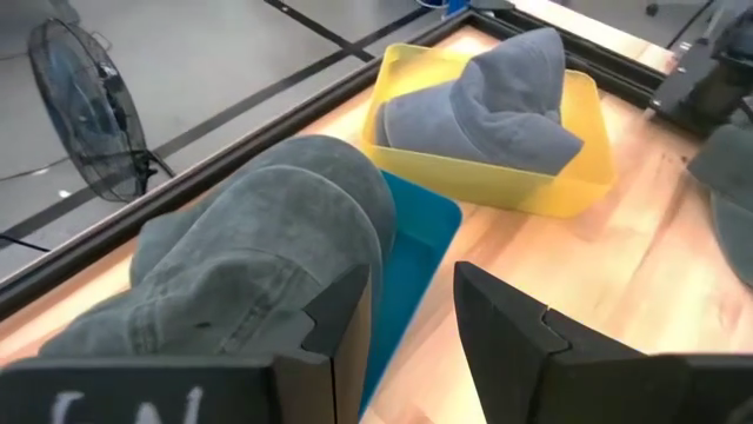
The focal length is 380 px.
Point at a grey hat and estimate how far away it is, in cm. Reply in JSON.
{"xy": [239, 257], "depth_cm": 23.6}
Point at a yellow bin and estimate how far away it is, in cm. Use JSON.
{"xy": [417, 66], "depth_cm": 49.0}
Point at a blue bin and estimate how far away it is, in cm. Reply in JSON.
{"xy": [430, 216], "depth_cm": 35.9}
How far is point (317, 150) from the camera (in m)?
0.33
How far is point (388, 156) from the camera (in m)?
0.38
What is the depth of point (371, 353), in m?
0.32
